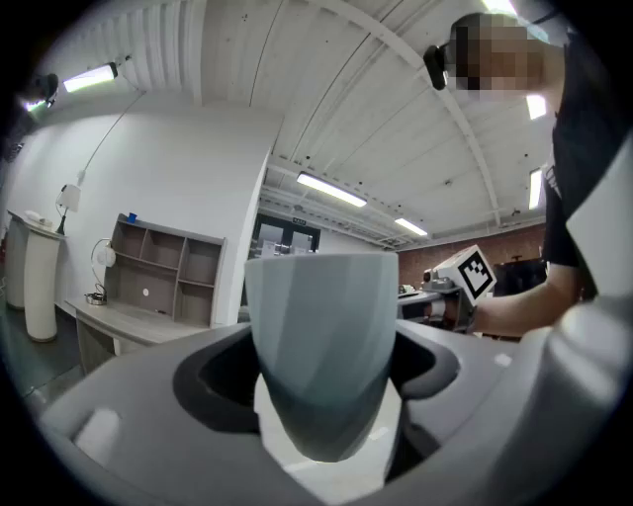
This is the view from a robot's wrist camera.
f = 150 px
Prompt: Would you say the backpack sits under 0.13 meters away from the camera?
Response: I can't find the backpack in this picture.

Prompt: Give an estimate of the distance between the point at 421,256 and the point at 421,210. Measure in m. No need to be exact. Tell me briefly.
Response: Roughly 2.0 meters in a straight line.

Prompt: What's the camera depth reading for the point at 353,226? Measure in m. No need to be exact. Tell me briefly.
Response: Somewhere near 4.2 meters.

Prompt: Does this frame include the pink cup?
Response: no

